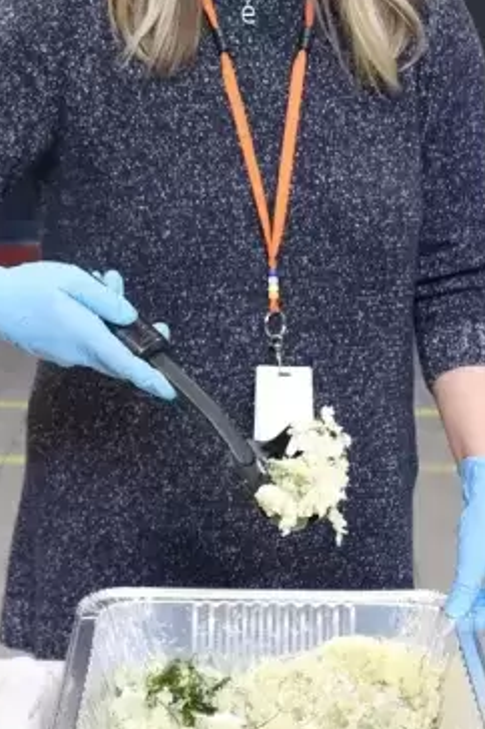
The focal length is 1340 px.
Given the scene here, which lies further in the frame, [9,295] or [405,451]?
[405,451]

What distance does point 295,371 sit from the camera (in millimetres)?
1427

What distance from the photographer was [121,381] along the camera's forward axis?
1.46 m

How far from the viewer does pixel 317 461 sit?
1.39 m

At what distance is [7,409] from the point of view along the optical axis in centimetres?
437

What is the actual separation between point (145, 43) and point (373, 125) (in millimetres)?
269

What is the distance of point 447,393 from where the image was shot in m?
1.55

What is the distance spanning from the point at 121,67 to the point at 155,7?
2.9 inches

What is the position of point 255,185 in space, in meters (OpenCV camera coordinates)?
(0.01, -0.19, 1.43)

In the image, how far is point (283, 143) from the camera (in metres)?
1.44

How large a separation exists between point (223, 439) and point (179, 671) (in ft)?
0.78

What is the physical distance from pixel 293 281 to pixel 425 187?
216mm

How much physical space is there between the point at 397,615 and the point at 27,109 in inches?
25.4

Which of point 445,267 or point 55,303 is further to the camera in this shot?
point 445,267

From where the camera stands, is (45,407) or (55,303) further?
(45,407)

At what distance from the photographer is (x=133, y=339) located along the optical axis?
1.30 metres

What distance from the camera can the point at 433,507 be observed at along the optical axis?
3670mm

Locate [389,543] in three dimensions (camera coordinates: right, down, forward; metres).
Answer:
(0.17, 0.20, 1.56)

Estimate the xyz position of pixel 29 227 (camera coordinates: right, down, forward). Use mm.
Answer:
(-904, -580, 5633)

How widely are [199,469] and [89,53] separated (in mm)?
467

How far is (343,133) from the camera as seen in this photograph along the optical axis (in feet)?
4.80
